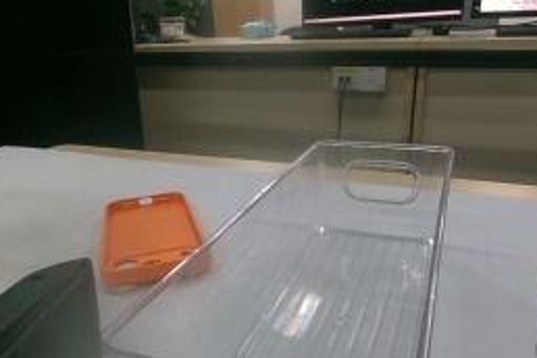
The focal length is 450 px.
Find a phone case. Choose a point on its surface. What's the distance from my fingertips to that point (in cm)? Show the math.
Where the fingertips would meet: at (311, 277), depth ≈ 11.2 cm
Phone case: at (152, 236), depth ≈ 37.5 cm
Ahead = object depth - fingertip depth = 37.5 - 11.2 = 26.3 cm
Right of the fingertips ≈ -11.0 cm
Down from the fingertips ≈ -1.5 cm
Distance = sqrt(ahead^2 + right^2 + down^2) = sqrt(26.3^2 + (-11.0)^2 + (-1.5)^2) = 28.5 cm
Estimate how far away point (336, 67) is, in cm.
143.3
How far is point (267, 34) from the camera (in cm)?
191.4
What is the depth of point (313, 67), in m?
1.47
